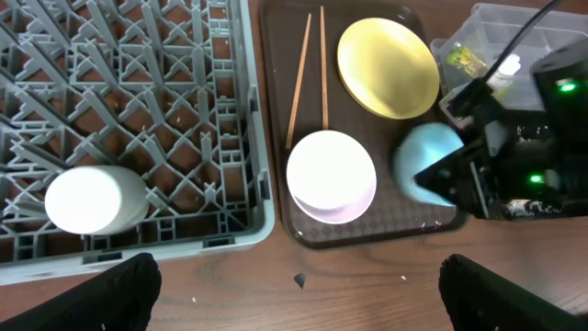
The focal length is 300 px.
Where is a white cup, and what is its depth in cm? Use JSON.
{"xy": [92, 199], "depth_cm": 24.9}
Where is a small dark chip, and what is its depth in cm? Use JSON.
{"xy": [299, 279], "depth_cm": 37.9}
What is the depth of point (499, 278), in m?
0.074
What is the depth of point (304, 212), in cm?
39.9
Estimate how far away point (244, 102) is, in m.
0.354
